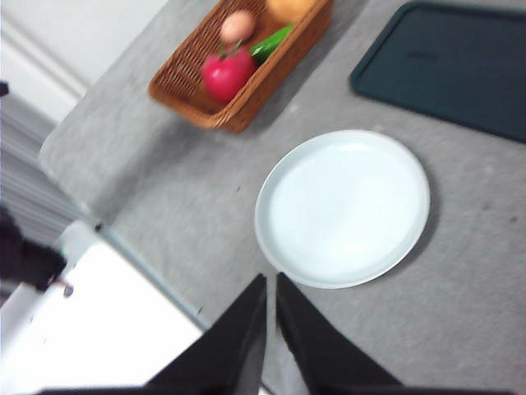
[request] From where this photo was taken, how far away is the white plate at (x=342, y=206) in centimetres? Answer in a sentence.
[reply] The camera sees the white plate at a depth of 40.5 cm.
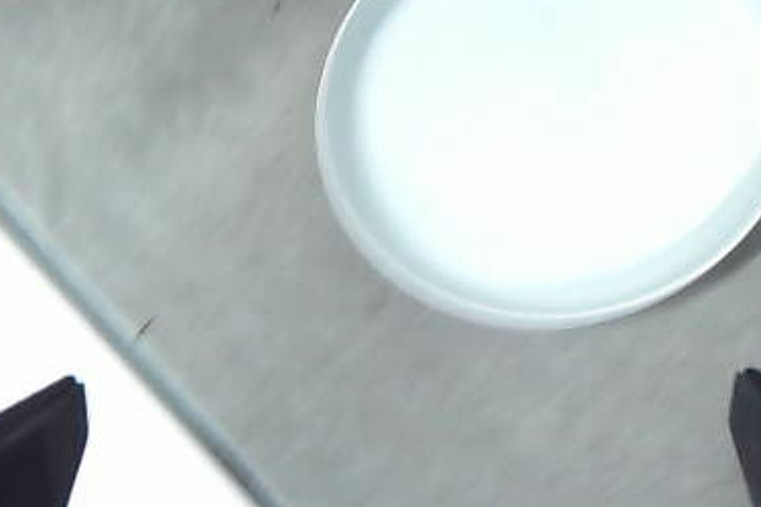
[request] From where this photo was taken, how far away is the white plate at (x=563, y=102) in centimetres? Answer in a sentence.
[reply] The camera sees the white plate at a depth of 36.4 cm.
